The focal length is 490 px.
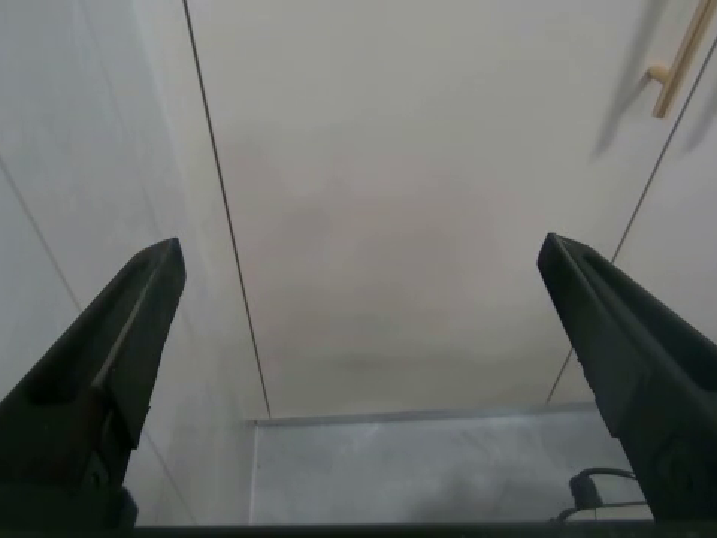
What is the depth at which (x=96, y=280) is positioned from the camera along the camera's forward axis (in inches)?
11.54

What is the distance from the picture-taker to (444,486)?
695mm

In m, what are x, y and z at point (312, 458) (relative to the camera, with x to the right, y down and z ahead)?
(-0.066, 0.274, 0.701)

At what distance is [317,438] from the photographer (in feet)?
2.369

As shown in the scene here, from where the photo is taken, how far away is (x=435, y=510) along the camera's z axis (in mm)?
672

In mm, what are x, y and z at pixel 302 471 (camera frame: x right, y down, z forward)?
(-80, 288, 687)

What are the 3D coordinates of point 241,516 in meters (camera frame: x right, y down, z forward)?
(-0.150, 0.315, 0.608)

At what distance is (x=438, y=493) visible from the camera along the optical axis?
686 mm

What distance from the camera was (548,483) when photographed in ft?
2.342

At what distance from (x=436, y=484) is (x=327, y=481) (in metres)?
0.155

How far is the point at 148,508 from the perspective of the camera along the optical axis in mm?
347

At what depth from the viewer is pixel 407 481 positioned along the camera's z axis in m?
0.693

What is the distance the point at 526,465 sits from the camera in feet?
2.392
